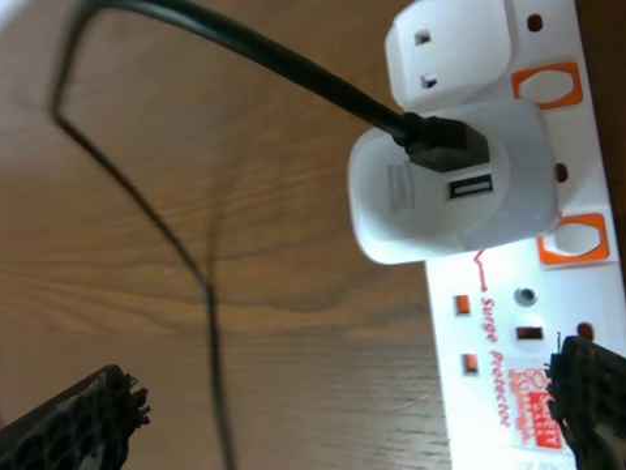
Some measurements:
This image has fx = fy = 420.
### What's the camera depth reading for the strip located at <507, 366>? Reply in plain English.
I'd estimate 14.9 cm.

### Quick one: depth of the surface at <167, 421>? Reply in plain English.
Maybe 30.7 cm.

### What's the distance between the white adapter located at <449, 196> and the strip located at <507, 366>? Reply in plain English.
They're about 6.7 cm apart.

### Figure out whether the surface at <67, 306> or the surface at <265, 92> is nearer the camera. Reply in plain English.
Should be the surface at <265, 92>.

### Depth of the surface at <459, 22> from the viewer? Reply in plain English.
16.0 cm from the camera.

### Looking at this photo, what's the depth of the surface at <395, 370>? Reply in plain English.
20.3 cm, roughly.

